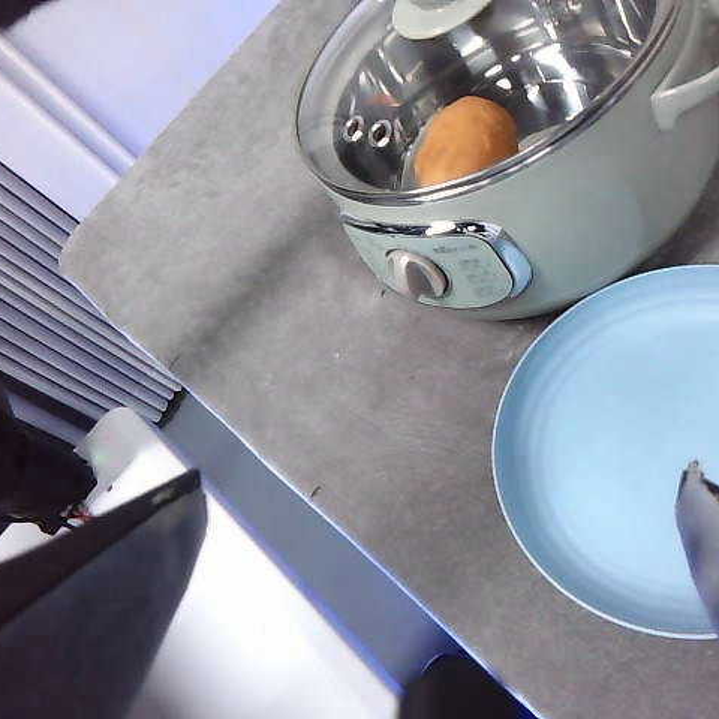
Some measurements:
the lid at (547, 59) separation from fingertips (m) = 0.42
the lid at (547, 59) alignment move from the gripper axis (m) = 0.07 right, 0.10 up
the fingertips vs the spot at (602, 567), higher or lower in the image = higher
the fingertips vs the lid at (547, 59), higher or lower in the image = lower
